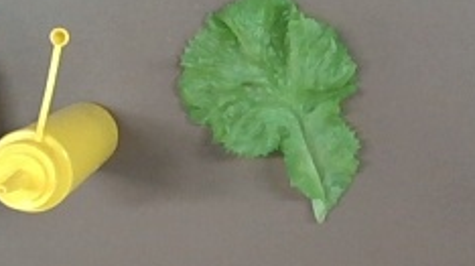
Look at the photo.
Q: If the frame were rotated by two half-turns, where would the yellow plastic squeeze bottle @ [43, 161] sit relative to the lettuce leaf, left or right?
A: left
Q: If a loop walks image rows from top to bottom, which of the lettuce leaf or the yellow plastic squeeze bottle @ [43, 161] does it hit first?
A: the lettuce leaf
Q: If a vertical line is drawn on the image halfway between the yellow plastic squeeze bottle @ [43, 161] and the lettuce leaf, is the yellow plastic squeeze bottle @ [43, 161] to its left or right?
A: left
